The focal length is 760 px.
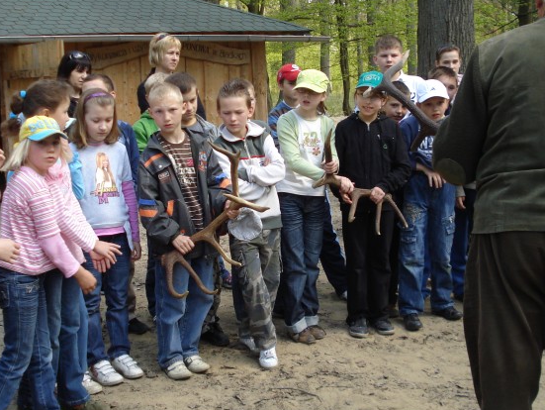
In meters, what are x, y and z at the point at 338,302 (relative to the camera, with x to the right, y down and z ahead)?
(0.54, 0.80, 6.24)

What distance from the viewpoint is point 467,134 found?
289cm

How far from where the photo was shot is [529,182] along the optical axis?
2.72 meters

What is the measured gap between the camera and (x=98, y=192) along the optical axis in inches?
181

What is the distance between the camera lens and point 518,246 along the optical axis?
2.73 m

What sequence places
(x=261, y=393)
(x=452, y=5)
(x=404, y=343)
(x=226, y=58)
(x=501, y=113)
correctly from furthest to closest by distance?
1. (x=226, y=58)
2. (x=452, y=5)
3. (x=404, y=343)
4. (x=261, y=393)
5. (x=501, y=113)

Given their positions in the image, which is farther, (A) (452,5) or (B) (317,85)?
(A) (452,5)

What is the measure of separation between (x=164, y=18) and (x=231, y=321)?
7.19m

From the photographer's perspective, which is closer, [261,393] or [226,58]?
[261,393]

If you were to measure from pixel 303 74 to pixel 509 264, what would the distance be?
9.07ft

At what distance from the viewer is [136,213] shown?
492 centimetres

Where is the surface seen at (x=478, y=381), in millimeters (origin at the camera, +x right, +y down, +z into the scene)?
(782, 671, 2901)

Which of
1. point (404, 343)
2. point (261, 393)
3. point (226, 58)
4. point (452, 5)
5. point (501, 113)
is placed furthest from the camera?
point (226, 58)

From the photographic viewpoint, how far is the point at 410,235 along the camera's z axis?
558 centimetres

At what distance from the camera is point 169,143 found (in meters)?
4.62

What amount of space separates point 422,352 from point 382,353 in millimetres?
274

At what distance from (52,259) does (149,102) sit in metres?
1.32

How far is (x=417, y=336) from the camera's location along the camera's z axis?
5.44m

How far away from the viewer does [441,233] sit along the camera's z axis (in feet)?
18.8

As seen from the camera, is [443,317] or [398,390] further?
[443,317]

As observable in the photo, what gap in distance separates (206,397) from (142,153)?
1.49 meters

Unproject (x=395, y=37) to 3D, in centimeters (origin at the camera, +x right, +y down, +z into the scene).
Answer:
(106, -145, 656)

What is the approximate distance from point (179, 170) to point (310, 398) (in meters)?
1.55
